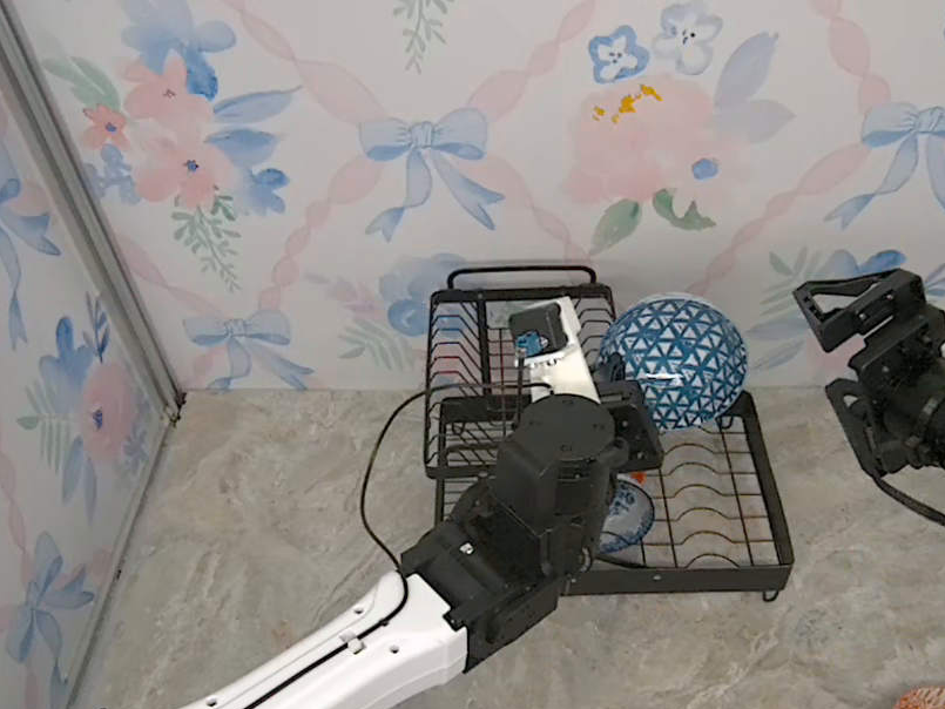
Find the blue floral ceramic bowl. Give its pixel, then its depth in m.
(628, 515), 1.052 m
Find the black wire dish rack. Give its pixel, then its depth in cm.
(719, 522), 108.6 cm
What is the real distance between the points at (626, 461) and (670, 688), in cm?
39.6
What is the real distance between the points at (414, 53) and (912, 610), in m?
0.821
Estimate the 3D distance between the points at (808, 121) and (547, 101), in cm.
28.7
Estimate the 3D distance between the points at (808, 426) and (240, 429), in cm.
77.5
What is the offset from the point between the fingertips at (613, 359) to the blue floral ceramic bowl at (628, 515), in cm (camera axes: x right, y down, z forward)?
4.8, 13.8, 34.2
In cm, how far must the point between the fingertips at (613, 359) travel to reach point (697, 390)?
7.4
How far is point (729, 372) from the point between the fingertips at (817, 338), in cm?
8.1
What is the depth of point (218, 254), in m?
1.086
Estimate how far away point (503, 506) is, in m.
0.544
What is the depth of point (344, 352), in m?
1.205
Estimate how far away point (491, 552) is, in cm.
55.1
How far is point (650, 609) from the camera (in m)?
1.016
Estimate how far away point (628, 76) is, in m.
0.922
